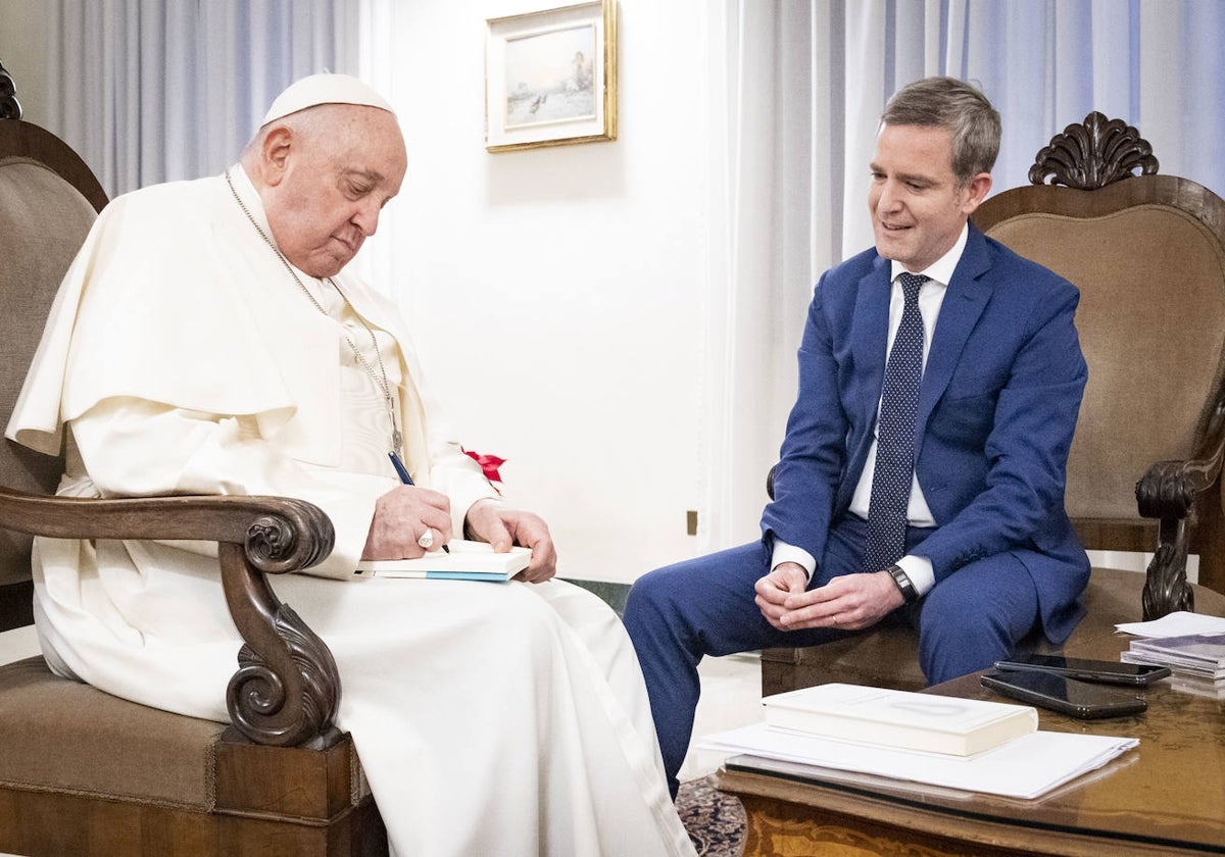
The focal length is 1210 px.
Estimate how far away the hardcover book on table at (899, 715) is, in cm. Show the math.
Edge pixels: (762, 701), (1031, 734)
Actual size across the line of sight ≈ 31.9 cm
Size in pixels = √((1031 − 762)² + (734 − 701)²) = 271 px
Depth = focal length × actual size ÷ size in pixels = 1210 × 31.9 ÷ 271 = 142.4 cm
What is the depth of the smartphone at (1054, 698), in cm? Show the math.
Edge pixels: (979, 678), (1143, 713)
Actual size across the line of sight ≈ 23.3 cm
Size in pixels = √((1143 − 979)² + (713 − 678)²) = 168 px
Depth = focal length × actual size ÷ size in pixels = 1210 × 23.3 ÷ 168 = 167.8 cm
